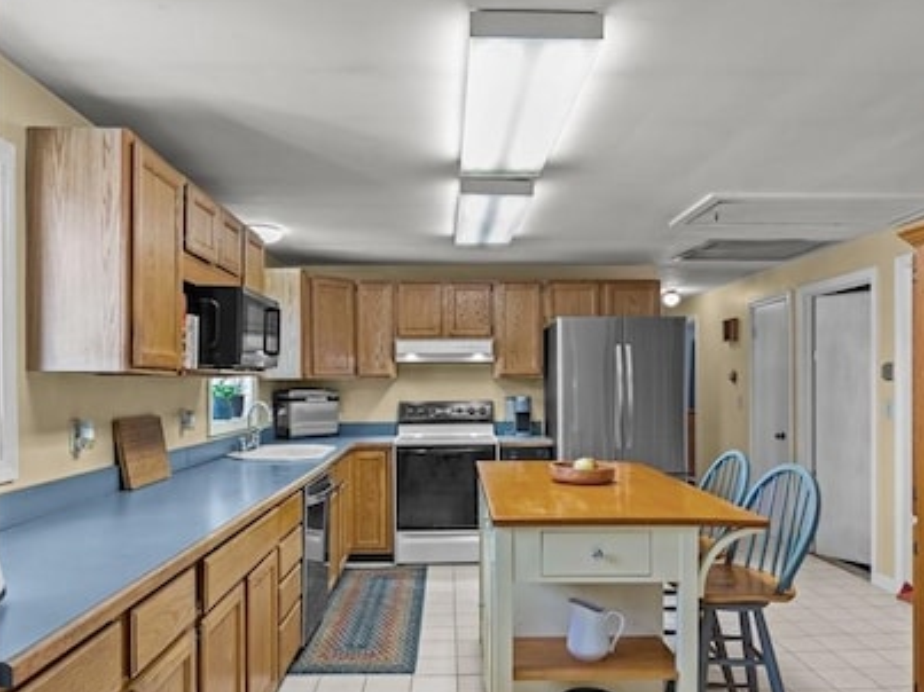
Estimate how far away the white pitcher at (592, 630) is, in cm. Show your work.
Edge pixels: (587, 600), (587, 662)
Physical size ≈ 19.2 cm
Apparent size = 662 - 600 = 62 px
Focal length ≈ 750 px
Depth = focal length * physical size / apparent size = 750 * 19.2 / 62 = 232.3 cm
